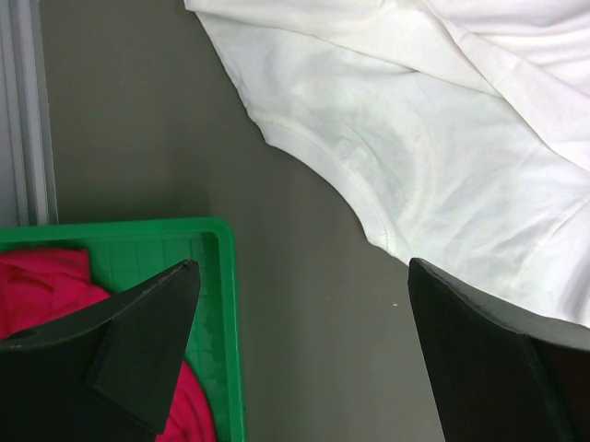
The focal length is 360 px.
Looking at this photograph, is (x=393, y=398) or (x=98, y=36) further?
(x=393, y=398)

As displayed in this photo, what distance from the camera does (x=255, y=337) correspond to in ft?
1.145

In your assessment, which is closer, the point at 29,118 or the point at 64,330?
the point at 64,330

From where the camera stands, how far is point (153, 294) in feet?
0.347

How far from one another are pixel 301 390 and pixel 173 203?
0.221 meters

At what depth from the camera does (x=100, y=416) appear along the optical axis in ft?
0.259

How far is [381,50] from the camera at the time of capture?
32.7 centimetres

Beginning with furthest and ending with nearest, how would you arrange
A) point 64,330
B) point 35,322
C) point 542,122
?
point 542,122 > point 35,322 > point 64,330

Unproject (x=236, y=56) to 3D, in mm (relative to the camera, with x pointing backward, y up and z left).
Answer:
(-329, 152, 58)

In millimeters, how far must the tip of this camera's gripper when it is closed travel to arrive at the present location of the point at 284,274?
201

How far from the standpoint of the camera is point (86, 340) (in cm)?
7.4

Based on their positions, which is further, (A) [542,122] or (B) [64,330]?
(A) [542,122]

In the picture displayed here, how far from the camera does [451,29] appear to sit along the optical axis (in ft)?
1.076

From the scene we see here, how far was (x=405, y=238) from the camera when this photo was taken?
34.6 centimetres

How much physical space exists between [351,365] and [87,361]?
0.319 metres

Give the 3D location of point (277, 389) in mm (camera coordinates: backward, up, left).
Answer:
(-353, -166, 21)

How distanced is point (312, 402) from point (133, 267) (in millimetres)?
219

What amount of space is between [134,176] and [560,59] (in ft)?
1.376

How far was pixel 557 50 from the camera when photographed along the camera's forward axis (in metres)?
0.340

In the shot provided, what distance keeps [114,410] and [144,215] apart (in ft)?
0.907

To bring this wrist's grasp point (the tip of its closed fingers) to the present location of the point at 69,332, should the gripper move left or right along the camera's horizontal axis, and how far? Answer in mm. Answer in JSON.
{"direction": "left", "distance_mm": 49}

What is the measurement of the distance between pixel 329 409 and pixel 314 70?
0.328 meters

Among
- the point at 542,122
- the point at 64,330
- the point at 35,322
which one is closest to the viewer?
the point at 64,330

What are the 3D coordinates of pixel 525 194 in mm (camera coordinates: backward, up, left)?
(-348, 26, -221)

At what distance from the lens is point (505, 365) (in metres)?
0.076

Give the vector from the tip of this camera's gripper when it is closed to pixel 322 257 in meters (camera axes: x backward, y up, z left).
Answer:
(-0.198, -0.015, -0.021)

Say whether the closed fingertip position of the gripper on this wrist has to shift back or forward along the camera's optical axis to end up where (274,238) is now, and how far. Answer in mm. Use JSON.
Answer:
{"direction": "forward", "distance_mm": 195}
